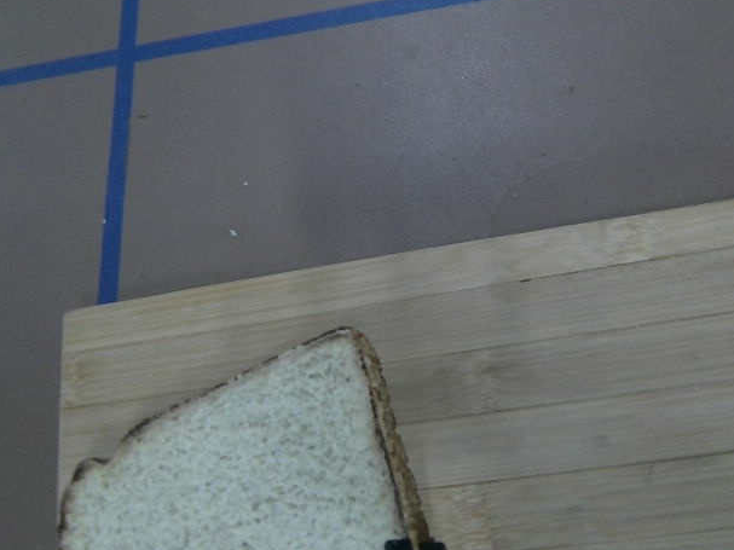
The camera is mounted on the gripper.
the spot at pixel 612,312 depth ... 0.203 meters
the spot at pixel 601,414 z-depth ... 0.196 meters
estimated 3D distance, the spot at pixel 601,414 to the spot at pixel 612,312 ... 0.037 meters
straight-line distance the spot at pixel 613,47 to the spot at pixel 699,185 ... 0.074 meters
